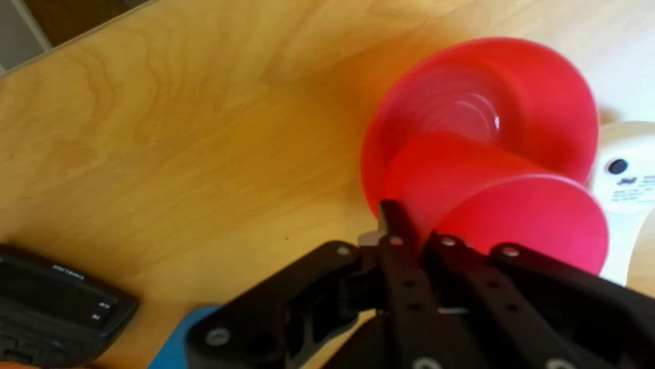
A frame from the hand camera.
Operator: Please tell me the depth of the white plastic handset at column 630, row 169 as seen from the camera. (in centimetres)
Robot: ~19.8 cm
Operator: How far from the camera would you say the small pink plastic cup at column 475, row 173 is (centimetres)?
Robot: ~14.3 cm
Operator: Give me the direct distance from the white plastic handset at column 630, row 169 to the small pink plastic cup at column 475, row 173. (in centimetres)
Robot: ~11.7 cm
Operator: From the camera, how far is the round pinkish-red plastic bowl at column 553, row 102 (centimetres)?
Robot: ~18.6 cm
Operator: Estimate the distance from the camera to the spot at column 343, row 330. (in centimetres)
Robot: ~12.1 cm
